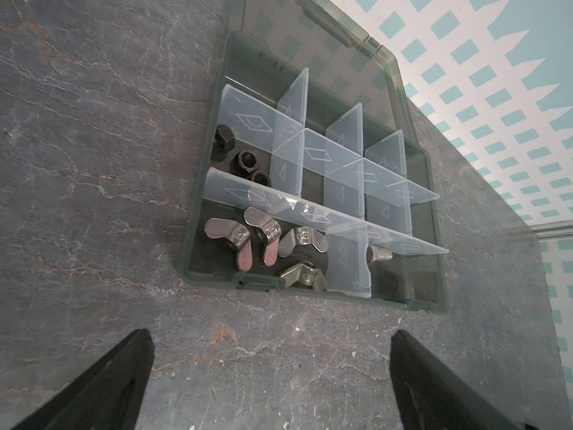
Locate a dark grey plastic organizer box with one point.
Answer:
[196, 223]

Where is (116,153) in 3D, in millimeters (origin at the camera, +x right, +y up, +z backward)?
(-131, 44, -173)

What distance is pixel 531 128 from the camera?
515 millimetres

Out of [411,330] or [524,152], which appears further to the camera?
[524,152]

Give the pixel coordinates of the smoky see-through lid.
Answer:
(311, 49)

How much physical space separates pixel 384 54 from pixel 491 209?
40.8cm

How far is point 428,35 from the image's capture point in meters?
0.415

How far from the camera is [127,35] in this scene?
0.638ft

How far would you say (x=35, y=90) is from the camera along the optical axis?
0.497 feet

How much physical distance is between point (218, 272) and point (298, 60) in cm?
26.9

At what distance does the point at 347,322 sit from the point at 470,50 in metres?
0.467

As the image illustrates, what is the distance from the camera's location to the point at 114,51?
0.611ft

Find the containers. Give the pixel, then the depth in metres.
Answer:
(293,156), 0.210 metres

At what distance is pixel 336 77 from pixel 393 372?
35.3 cm

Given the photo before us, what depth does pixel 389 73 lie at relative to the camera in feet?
1.429

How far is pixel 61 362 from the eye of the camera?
0.135 m

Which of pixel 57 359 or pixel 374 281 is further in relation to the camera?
pixel 374 281

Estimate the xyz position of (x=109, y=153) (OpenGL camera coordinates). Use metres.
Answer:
(-0.134, 0.043, -0.170)

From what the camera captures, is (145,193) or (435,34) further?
(435,34)

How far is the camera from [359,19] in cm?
41.1
